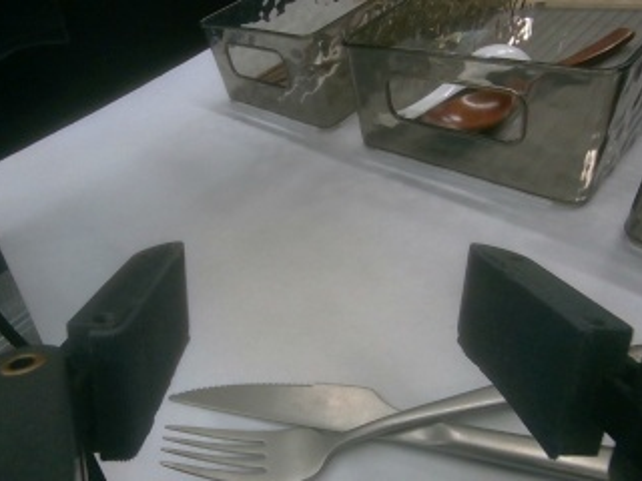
the steel knife located at 291,399 observed depth:
19.0 centimetres
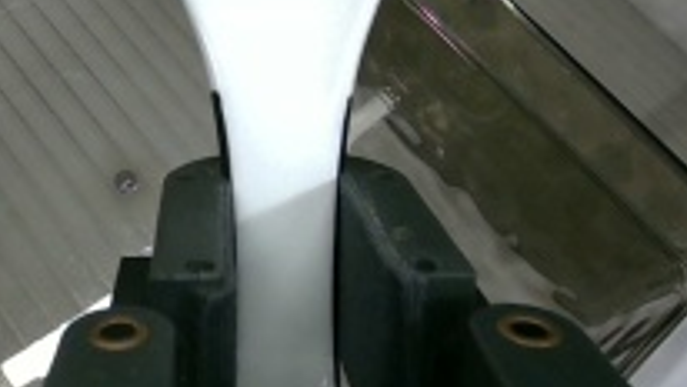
point 308,31 observed depth:
8.7 centimetres
